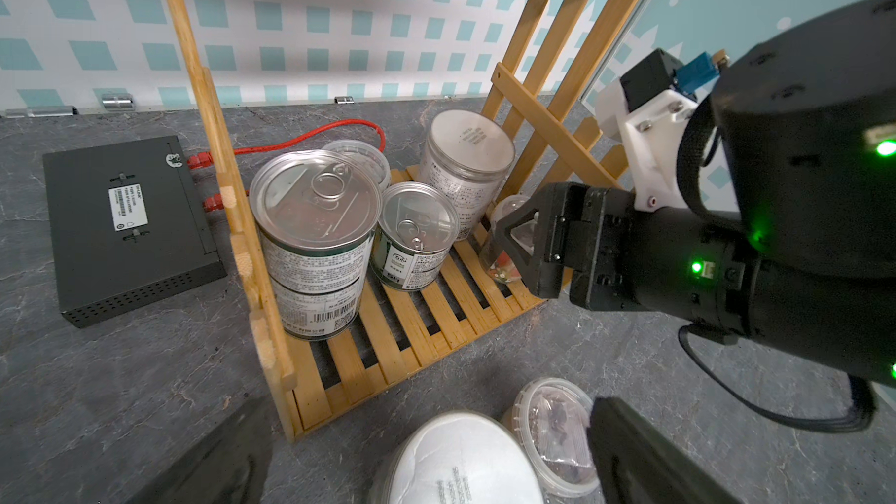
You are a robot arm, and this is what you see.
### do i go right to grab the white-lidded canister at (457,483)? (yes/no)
Yes.

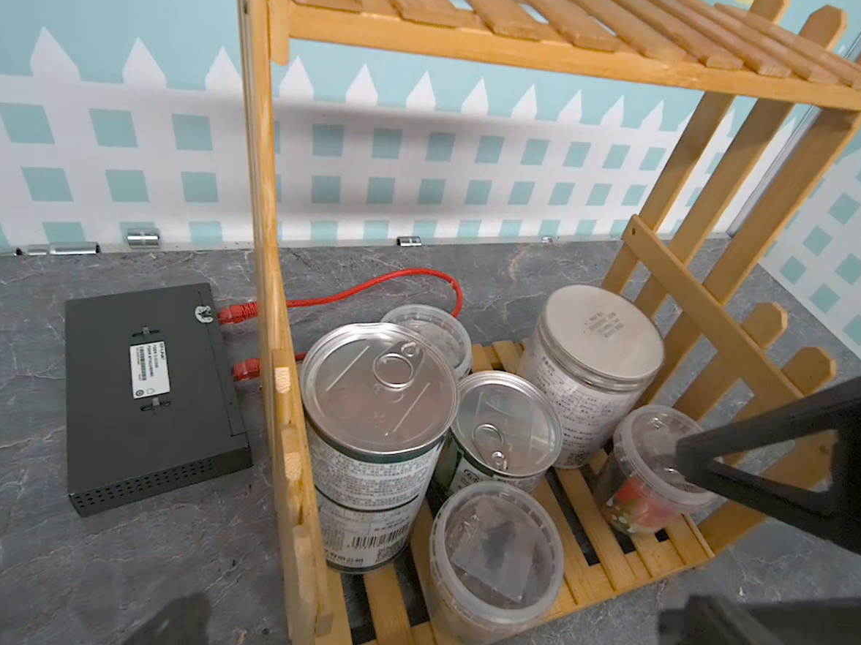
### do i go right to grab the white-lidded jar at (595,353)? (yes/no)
Yes.

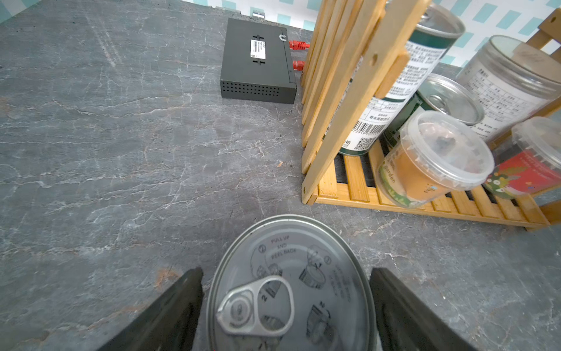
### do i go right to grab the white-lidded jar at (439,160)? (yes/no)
Yes.

